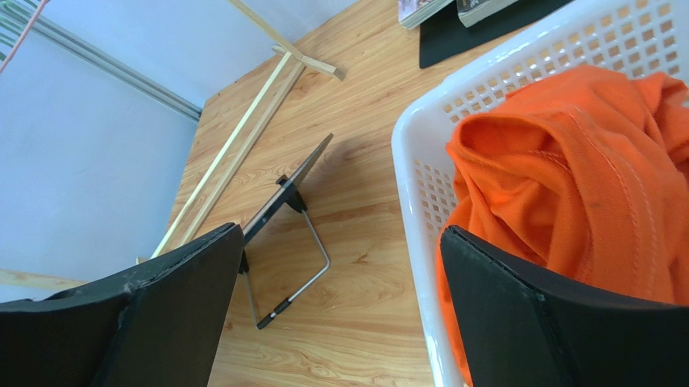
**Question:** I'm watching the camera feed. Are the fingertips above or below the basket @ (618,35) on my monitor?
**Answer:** below

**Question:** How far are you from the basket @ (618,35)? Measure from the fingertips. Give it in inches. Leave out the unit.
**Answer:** 10.2

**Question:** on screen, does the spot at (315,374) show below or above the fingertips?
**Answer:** below

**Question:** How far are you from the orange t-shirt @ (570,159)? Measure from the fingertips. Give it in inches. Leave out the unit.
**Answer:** 4.4

